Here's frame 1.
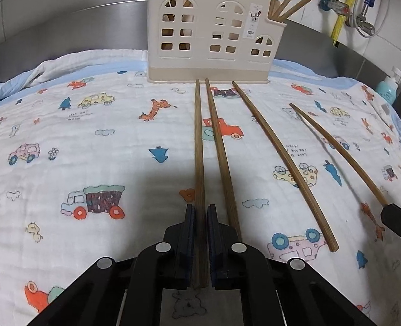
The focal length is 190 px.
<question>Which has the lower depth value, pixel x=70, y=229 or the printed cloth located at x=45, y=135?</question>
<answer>Pixel x=70, y=229</answer>
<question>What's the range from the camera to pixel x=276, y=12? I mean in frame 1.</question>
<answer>7.3 inches</answer>
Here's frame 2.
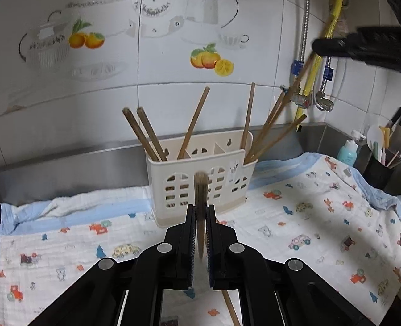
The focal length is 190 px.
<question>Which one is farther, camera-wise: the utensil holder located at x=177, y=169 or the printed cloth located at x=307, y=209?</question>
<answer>The printed cloth</answer>
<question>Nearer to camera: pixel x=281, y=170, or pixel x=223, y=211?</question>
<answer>Pixel x=223, y=211</answer>
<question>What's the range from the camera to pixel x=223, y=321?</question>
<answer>7.4 inches</answer>
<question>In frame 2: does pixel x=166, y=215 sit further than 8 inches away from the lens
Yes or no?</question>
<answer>Yes</answer>
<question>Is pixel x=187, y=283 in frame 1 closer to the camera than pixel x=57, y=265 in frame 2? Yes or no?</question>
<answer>Yes</answer>
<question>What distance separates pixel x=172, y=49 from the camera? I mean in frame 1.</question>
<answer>8.1 inches</answer>
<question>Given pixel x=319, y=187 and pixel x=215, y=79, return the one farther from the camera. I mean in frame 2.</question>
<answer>Pixel x=319, y=187</answer>
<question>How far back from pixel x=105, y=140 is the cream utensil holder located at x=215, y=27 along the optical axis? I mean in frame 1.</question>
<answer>1.1 inches</answer>
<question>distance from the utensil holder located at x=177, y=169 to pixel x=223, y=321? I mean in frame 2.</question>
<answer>9.0 inches</answer>
